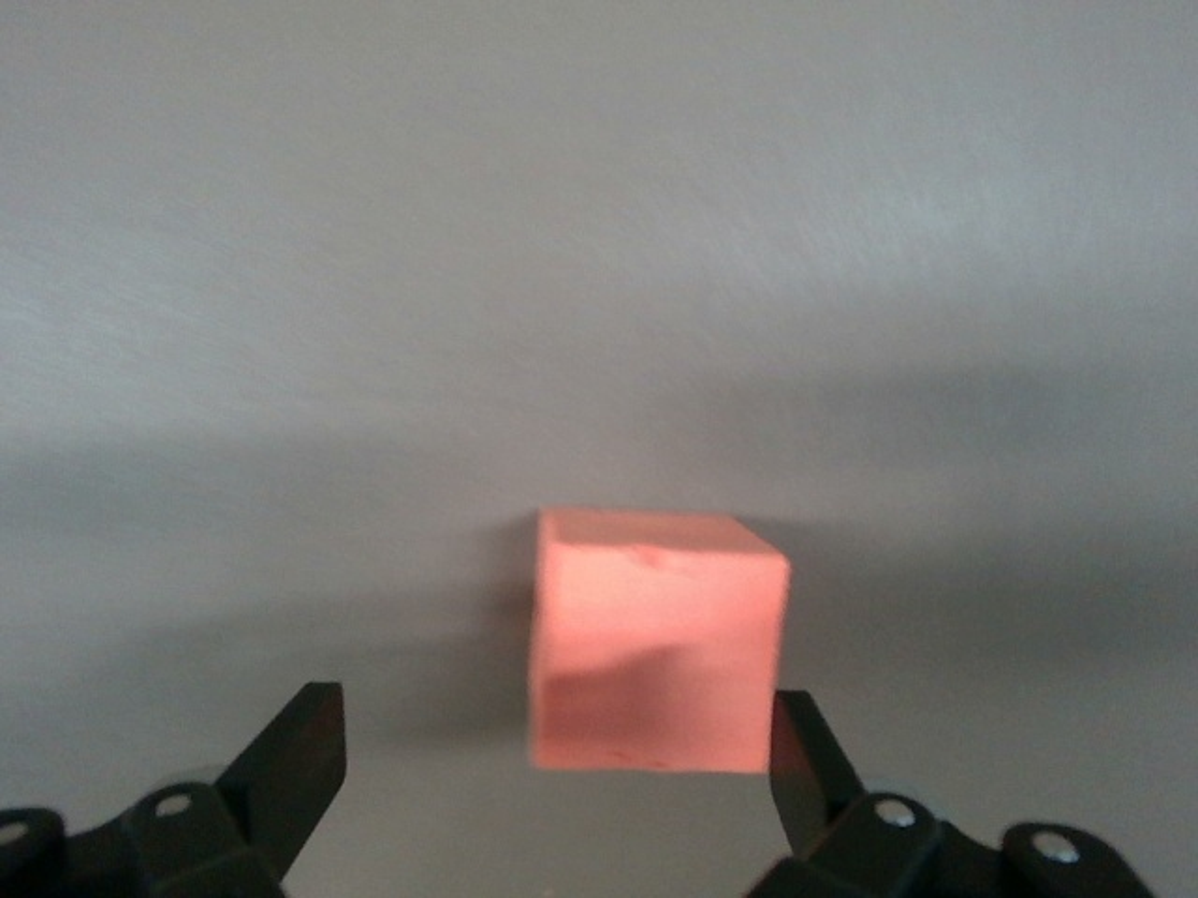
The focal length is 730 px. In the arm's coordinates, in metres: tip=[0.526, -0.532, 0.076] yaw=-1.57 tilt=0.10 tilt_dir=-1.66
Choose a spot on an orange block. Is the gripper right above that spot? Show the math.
Orange block: at (656, 642)
Spot straight below the gripper: (556, 693)
Offset right in the picture ~ 0.026 m
Offset up in the picture ~ 0.013 m
Picture right, in the arm's axes = (cos(yaw), sin(yaw)) = (cos(-1.57), sin(-1.57)) = (0.001, -1.000)
Picture up, in the arm's axes = (-sin(yaw), cos(yaw)) = (1.000, 0.001)
Move = offset right * picture right + offset up * picture up = 0.026 * (0.001, -1.000) + 0.013 * (1.000, 0.001) = (0.013, -0.026) m
Target = tip + move = (0.526, -0.532) + (0.013, -0.026) = (0.539, -0.558) m
Distance to move = sqrt(0.013**2 + (-0.026)**2) = 0.029 m
Lined up (within 0.02 m)? 0.029 >= 0.02, so no
